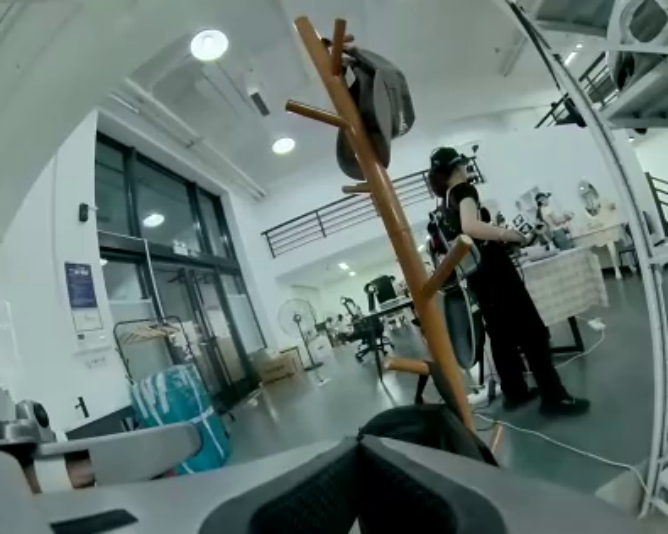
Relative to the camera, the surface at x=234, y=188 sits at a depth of 6.1 meters.
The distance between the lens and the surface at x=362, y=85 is 0.4 meters.
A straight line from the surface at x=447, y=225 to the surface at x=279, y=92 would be 5.0 meters long.
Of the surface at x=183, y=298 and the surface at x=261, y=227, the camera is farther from the surface at x=261, y=227.
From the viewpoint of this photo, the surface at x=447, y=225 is 1.2 meters away.
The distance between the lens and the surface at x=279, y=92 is 4.6 meters.
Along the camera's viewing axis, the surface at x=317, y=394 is 2.9 meters out.
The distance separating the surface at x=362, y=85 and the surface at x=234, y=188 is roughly 6.5 meters.
